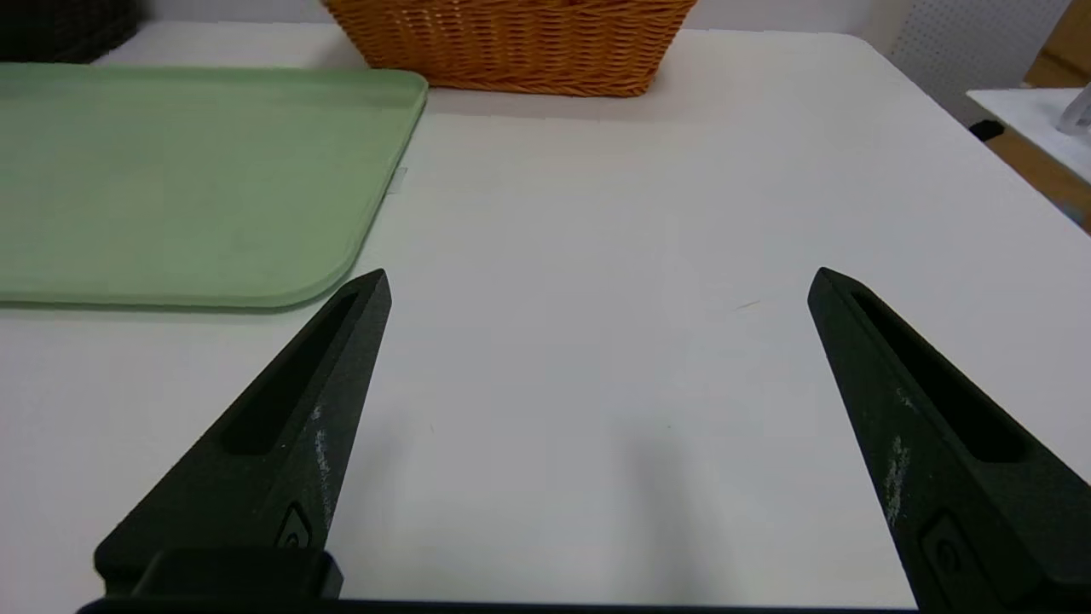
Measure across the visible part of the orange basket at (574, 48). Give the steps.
Actual size ≈ 23.6 cm
Edge pixels: (357, 48), (666, 48)
Apparent size = 666 − 357 = 309 px
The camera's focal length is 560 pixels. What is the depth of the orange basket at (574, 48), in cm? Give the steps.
Depth = focal length × actual size / apparent size = 560 × 23.6 / 309 = 42.8 cm
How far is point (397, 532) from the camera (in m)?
0.18
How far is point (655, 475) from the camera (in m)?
0.19
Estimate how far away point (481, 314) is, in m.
0.25
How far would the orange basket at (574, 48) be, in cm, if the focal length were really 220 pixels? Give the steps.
Depth = focal length × actual size / apparent size = 220 × 23.6 / 309 = 16.8 cm
